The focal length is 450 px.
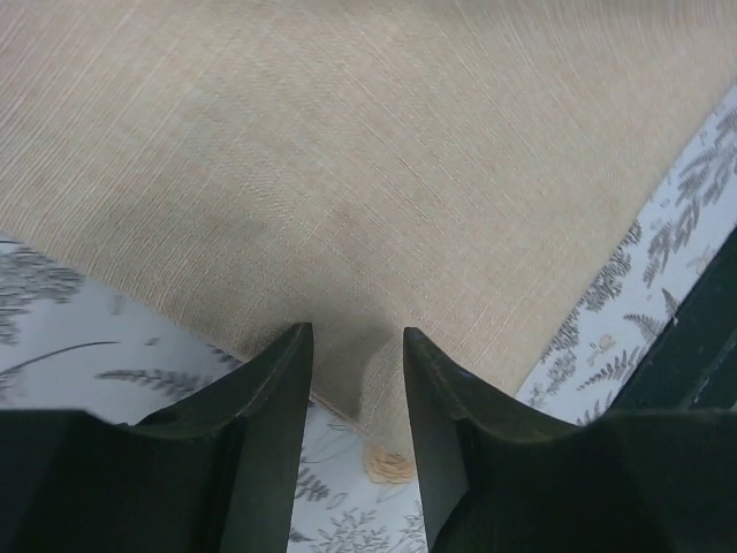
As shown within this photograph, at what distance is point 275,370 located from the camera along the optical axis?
0.10 m

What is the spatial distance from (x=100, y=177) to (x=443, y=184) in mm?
104

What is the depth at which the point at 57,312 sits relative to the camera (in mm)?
120

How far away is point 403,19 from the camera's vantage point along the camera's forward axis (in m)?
0.13

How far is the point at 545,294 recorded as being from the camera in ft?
0.63

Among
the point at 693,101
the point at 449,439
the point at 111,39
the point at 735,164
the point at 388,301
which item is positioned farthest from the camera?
the point at 735,164

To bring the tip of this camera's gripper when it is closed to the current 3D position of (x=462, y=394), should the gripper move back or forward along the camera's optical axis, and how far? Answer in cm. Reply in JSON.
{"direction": "back", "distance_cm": 6.2}

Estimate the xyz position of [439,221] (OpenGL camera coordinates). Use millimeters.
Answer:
(28, 21, -159)

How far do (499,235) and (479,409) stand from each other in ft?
0.35

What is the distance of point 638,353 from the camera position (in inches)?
9.49

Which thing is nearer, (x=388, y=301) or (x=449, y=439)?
(x=449, y=439)

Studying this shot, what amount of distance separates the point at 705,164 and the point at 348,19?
19.0 cm

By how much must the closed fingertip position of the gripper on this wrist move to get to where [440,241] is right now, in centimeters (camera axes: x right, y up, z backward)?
(3.0, 3.2, -1.2)

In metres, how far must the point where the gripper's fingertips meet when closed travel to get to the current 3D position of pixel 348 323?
0.009

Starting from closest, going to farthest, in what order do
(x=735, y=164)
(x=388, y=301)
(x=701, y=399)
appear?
(x=388, y=301)
(x=735, y=164)
(x=701, y=399)

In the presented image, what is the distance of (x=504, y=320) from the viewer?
0.19m

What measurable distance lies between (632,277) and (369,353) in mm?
143

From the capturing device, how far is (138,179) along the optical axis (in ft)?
0.39

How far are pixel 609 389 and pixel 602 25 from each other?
0.581 feet

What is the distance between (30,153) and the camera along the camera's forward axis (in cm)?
10.6

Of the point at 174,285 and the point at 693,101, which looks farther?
the point at 693,101

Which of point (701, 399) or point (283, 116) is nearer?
point (283, 116)

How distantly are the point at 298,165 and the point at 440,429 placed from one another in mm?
87

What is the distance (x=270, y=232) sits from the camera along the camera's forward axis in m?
0.14

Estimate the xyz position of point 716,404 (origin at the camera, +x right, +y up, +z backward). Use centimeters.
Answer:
(24.1, -8.4, -30.0)

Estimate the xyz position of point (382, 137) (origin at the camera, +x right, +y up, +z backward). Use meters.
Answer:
(0.007, 0.045, -0.141)

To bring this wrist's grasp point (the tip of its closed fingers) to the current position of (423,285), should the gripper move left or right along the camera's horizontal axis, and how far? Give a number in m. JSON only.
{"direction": "right", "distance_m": 0.025}
